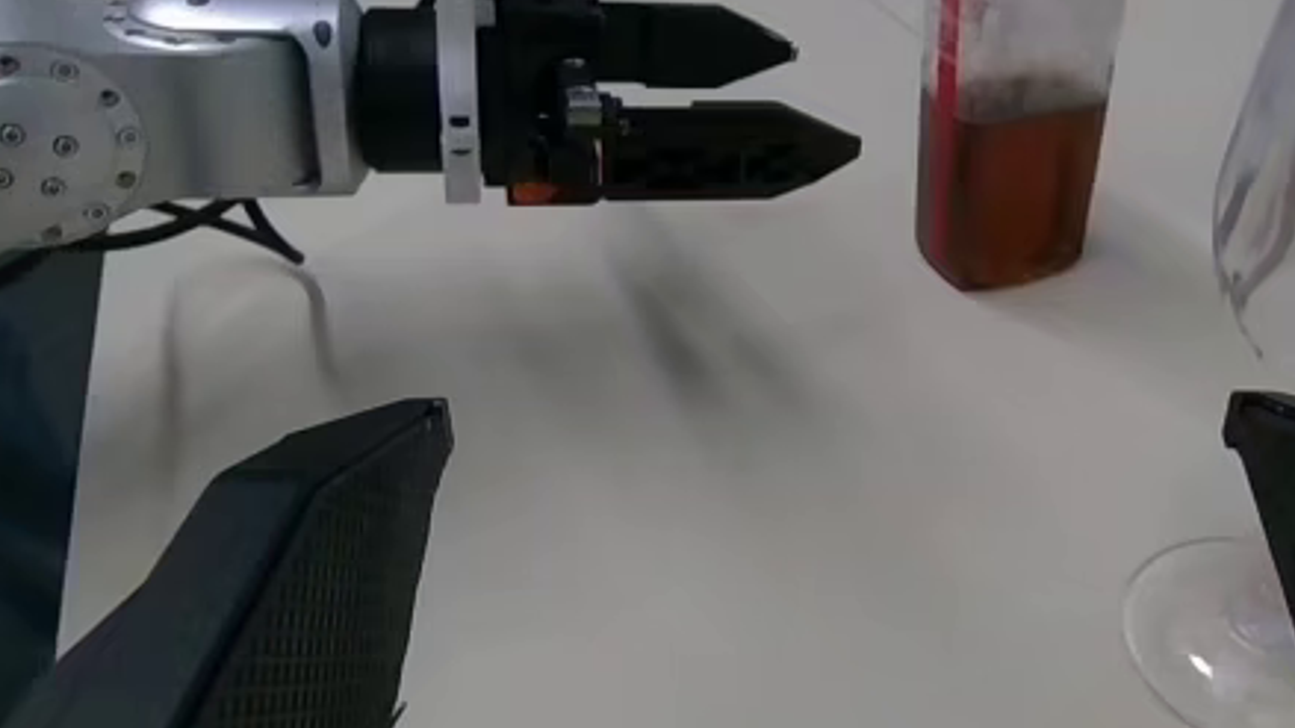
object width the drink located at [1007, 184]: 2 inches
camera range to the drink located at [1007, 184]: 15 inches
